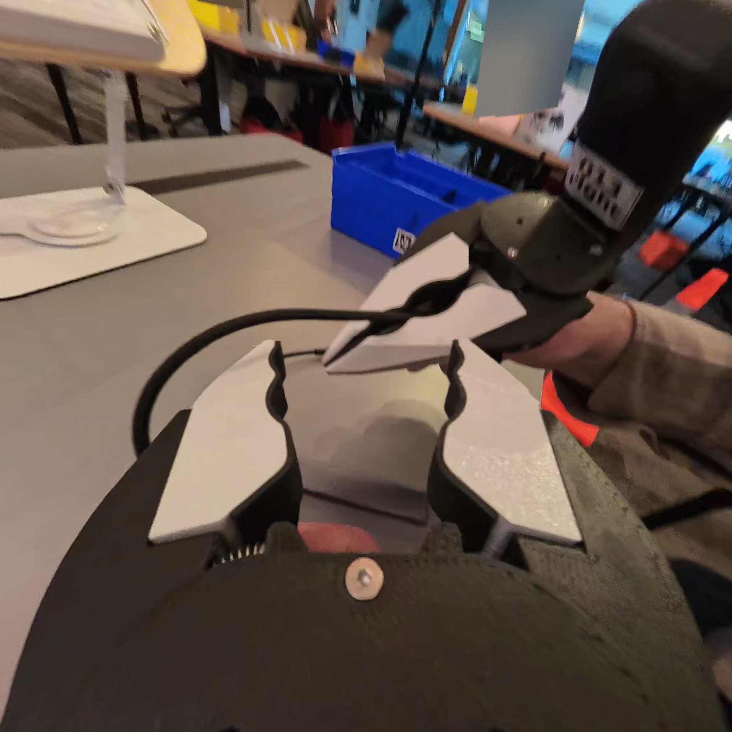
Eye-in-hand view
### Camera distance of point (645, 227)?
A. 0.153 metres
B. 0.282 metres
A.

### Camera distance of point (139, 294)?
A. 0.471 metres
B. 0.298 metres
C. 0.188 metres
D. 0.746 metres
B.

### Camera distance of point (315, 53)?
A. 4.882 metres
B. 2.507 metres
B.

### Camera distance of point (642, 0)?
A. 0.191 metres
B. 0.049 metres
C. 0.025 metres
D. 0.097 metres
D.

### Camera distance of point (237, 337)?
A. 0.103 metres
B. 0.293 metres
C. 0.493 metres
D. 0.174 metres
B.

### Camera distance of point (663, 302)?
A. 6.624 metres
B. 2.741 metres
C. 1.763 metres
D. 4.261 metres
B.

